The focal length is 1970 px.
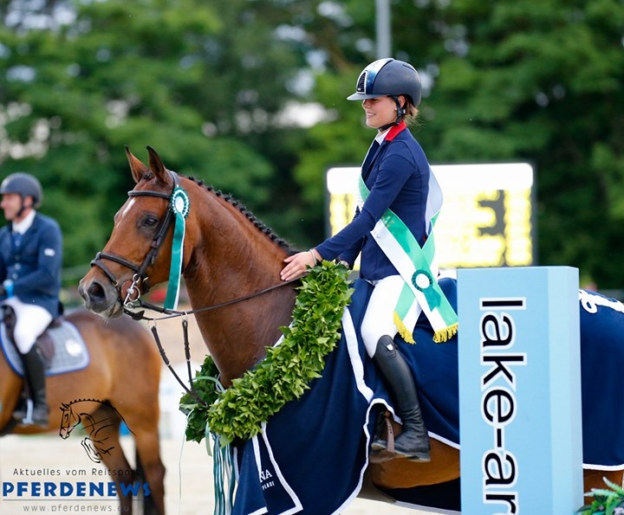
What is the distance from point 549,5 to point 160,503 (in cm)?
3037

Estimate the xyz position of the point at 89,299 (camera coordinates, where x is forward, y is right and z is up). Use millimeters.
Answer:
(8539, -965, -184)

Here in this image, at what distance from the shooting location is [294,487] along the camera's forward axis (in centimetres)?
881

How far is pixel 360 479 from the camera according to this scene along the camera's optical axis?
9.05 m

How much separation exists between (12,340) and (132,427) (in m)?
1.74

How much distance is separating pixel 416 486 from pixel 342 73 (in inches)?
1565

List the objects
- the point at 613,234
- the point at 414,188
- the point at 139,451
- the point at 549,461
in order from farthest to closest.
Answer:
the point at 613,234
the point at 139,451
the point at 414,188
the point at 549,461

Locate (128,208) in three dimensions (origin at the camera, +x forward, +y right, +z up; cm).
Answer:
(890, -83, 22)

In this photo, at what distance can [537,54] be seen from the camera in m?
42.3

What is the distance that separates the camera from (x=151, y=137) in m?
45.4

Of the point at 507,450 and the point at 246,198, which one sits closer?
the point at 507,450

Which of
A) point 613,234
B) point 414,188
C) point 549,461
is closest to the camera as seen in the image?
point 549,461

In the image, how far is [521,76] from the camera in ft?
140

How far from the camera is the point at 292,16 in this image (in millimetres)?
56281

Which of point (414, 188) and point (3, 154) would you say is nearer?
point (414, 188)

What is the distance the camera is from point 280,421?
881cm

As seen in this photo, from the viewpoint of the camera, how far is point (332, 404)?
29.2ft

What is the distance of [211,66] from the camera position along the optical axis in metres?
56.5

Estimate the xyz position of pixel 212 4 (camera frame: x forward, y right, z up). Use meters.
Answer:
(56.31, -2.84, 7.24)

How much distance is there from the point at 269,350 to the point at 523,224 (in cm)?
1329

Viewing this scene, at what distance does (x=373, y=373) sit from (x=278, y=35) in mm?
48158

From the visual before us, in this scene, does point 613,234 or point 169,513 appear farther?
point 613,234

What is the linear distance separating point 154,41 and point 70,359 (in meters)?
33.5
